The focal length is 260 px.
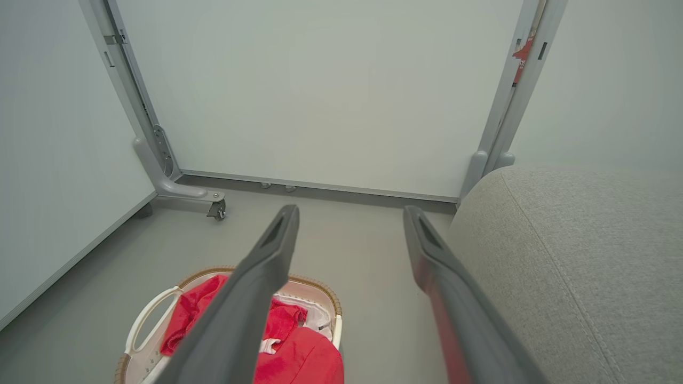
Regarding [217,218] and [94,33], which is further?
[217,218]

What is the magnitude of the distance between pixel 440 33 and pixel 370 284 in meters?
0.588

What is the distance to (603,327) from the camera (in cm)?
21.2

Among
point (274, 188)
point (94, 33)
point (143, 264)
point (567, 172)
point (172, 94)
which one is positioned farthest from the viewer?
point (274, 188)

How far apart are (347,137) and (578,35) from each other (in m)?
0.552

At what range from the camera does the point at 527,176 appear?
39.6cm

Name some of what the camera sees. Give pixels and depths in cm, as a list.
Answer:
- grey frame post (505, 107): 62.8 cm
- small red label (522, 53): 56.2 cm

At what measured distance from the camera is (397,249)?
0.713m

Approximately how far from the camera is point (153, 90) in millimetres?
747

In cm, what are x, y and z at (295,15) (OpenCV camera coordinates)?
(-10.3, -39.6, 58.6)

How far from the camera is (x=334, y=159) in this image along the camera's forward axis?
0.777 metres

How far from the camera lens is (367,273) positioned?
2.128ft

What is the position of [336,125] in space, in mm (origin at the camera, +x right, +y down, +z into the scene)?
(-12, -177, 716)

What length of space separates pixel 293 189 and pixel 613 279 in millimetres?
816

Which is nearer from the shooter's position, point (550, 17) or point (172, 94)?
point (550, 17)

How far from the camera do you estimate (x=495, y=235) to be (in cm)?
36.2

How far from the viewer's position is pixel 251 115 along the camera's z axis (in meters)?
0.742

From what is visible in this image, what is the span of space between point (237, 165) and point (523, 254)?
0.790 meters
